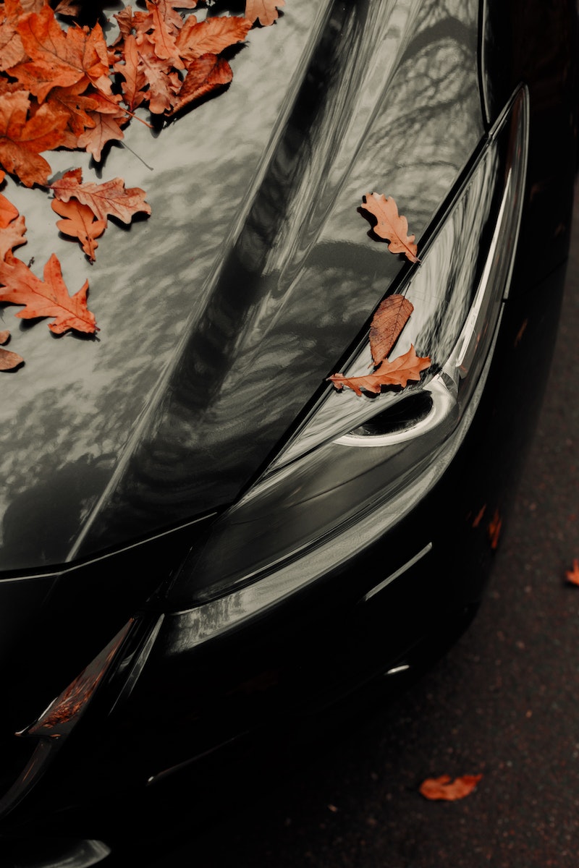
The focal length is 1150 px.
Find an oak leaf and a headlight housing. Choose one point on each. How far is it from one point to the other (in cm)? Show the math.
Oak leaf: pixel (386, 374), depth ≈ 124.0 cm
Headlight housing: pixel (390, 424), depth ≈ 124.7 cm
Offset across the image ≈ 5.5 cm
Depth offset = 124.7 − 124.0 = 0.7 cm
Total distance = √(offset across the image² + depth offset²) = √(5.5² + 0.7²) = 5.5 cm
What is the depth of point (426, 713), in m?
1.658
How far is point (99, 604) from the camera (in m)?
1.176
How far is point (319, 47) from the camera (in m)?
1.342
